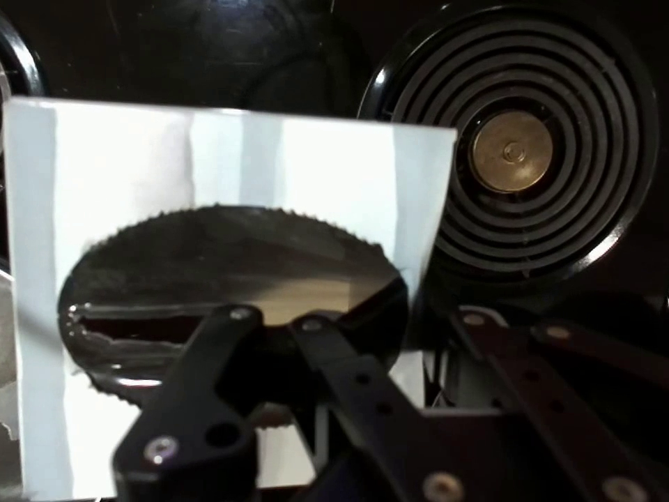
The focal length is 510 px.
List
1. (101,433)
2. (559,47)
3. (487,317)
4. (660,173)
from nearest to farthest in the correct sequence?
(487,317)
(101,433)
(559,47)
(660,173)

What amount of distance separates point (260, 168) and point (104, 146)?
1.67 inches

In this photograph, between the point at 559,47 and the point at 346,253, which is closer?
the point at 346,253

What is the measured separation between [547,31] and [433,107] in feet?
0.319

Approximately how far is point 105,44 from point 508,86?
301 mm

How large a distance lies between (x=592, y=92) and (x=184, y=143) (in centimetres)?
35.2

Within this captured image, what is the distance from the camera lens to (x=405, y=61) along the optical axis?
38.2 cm

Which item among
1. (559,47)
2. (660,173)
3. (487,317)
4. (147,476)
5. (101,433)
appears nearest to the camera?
(147,476)

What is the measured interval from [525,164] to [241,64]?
0.748 ft

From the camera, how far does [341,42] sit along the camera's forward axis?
0.381 meters

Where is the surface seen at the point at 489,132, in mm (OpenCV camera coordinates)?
(116, -89, 388)

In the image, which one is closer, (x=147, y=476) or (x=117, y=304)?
(x=147, y=476)

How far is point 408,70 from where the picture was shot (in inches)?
15.08

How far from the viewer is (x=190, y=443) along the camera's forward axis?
8.6 cm

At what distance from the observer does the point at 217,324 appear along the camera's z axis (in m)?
0.123

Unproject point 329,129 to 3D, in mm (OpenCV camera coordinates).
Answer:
(-1, -34, 141)

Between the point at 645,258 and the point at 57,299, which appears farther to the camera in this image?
the point at 645,258

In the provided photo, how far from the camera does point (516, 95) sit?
38.4 cm

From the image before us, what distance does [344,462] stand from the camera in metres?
0.085

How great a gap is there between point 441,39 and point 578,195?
6.32 inches

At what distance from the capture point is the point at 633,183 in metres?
0.410

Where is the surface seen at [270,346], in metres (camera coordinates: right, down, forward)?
(-0.015, 0.023, 0.121)

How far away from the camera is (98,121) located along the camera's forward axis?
0.443 ft
